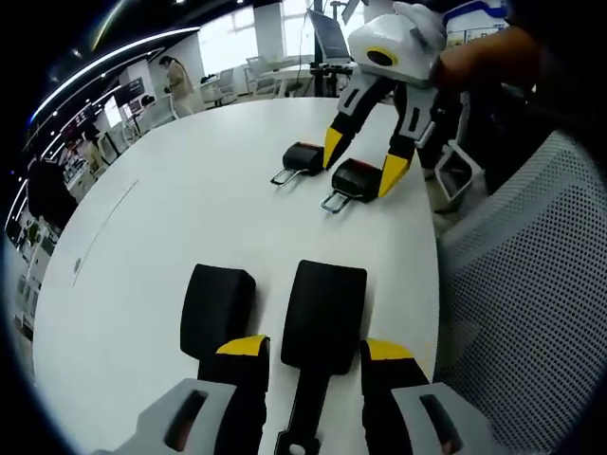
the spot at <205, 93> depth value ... 257 cm
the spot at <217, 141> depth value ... 34 cm
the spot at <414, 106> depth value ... 14 cm
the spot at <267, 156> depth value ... 28 cm
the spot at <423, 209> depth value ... 21 cm
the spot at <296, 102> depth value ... 47 cm
